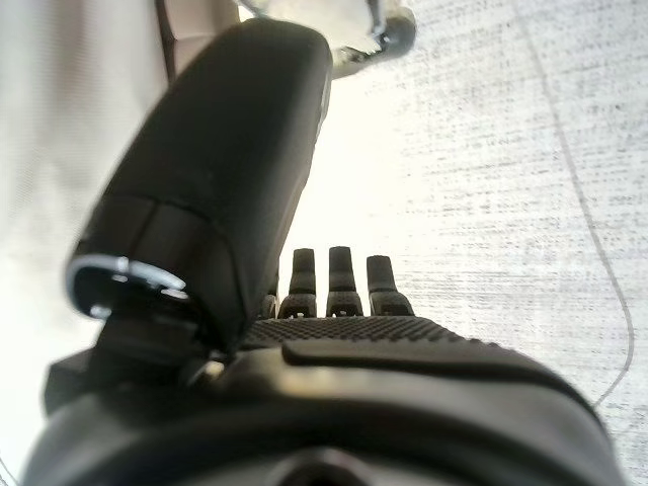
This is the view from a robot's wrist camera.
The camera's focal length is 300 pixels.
Which sits closer to the camera, the spot at (447, 230) or the spot at (18, 324), in this frame?
spot at (18, 324)
I want the one farther from the camera, the spot at (609, 403) or the spot at (640, 124).
spot at (609, 403)
Find the depth of the spot at (641, 109). In centimeters, please. Number only.
43.0
What's the z-distance of the spot at (76, 184) from the camera? In centimeters, please. Number only.
40.8
the camera and the spot at (316, 205) less than 40 cm apart?
No.
The spot at (316, 205) to the spot at (18, 324), how far? In centimeters, please. Number only.
53.3
Q: distance between the spot at (76, 184) and the spot at (447, 230)? In centimeters, please. Number only.
60.5
